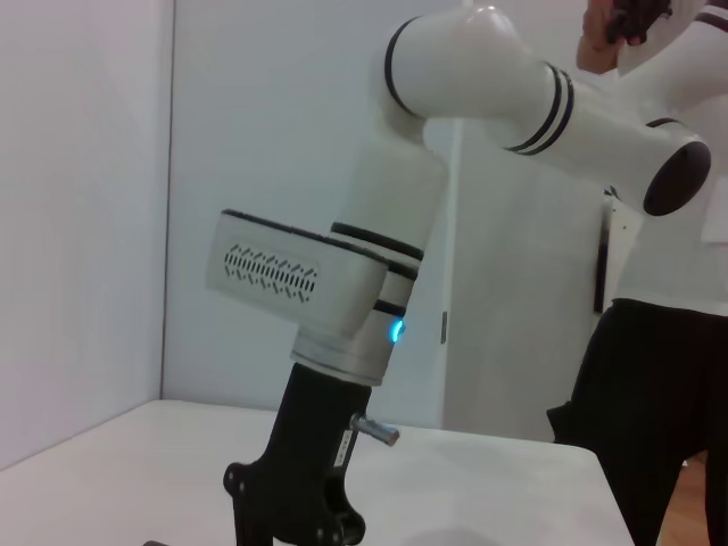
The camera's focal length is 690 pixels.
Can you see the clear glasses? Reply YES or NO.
NO.
What's the distance from my viewpoint to the spot at (520, 491)? Give it in millimetres.
701 millimeters.
